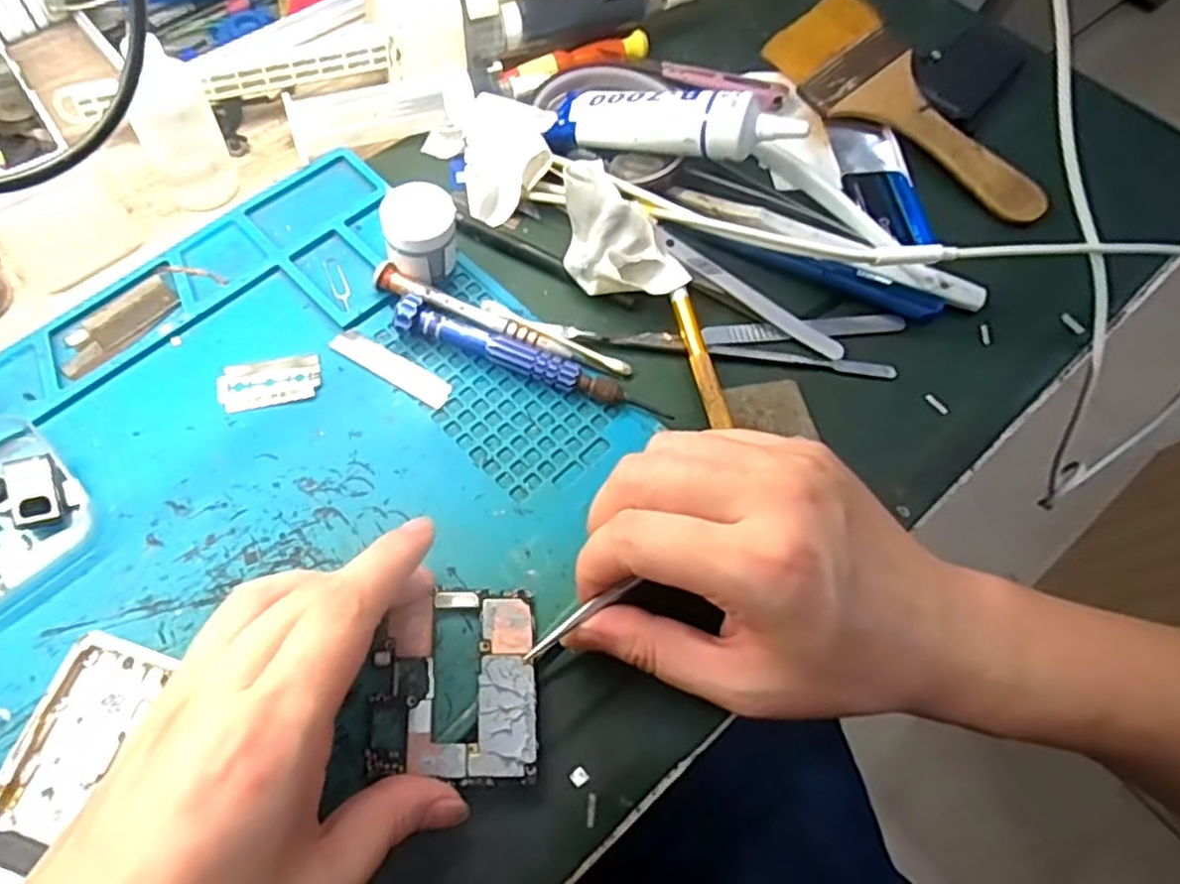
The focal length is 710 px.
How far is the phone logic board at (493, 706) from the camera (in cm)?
25.1
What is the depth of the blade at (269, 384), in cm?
30.4
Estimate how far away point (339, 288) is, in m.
0.326
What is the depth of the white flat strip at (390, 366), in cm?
30.9
